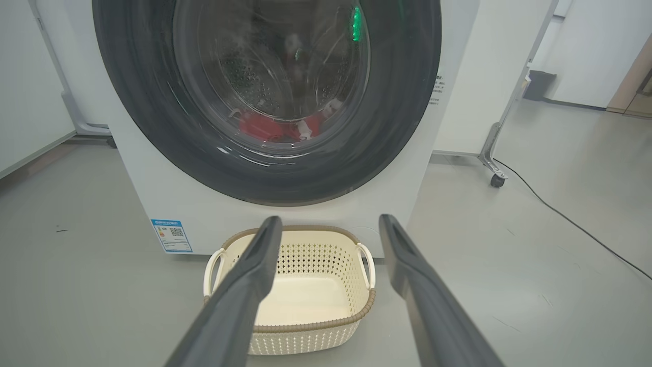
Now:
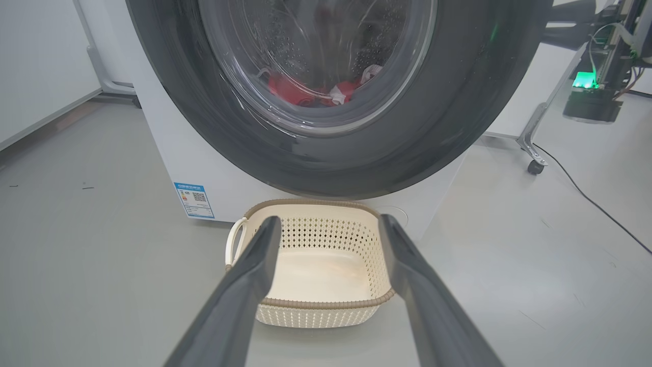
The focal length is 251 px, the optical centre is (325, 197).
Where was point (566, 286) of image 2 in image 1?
[536, 289]
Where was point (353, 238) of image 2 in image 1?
[331, 261]
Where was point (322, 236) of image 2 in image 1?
[300, 261]
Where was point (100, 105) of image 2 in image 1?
[74, 147]
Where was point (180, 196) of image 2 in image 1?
[157, 232]
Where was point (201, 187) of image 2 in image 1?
[179, 222]
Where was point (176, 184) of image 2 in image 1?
[153, 221]
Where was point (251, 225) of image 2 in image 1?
[230, 255]
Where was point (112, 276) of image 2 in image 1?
[86, 319]
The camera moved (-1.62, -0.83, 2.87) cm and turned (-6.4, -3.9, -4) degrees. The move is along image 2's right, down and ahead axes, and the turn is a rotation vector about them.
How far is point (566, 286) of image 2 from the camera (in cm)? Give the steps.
Match in image 1: (536, 289)
Lens distortion: too large to triangulate
Depth by eye ≈ 59.0 cm
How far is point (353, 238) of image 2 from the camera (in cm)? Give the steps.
Match in image 1: (331, 261)
Lens distortion: small
Corrected for the turn = (331, 261) rotated by (6.4, 3.9, 4) degrees = (344, 233)
Shift in x = 344 - 353 = -9 px, too small to triangulate
Depth by eye ≈ 56.1 cm
